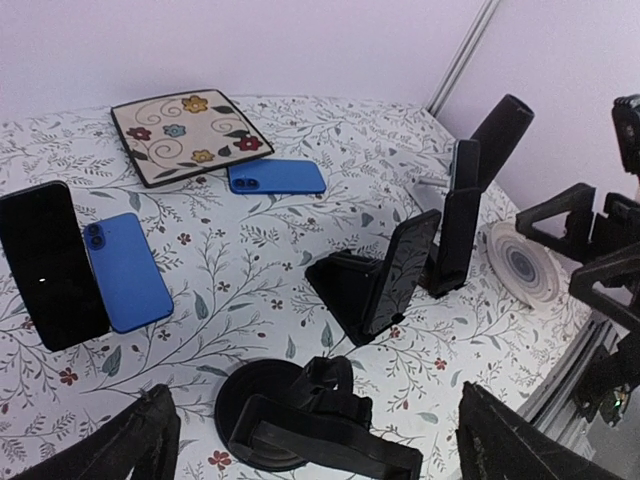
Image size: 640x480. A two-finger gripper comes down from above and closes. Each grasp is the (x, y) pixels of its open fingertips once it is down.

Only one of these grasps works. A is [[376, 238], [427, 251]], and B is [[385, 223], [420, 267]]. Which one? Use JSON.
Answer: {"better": "B", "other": "slips"}

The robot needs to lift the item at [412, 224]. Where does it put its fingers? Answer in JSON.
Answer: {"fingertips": [[397, 213], [445, 257]]}

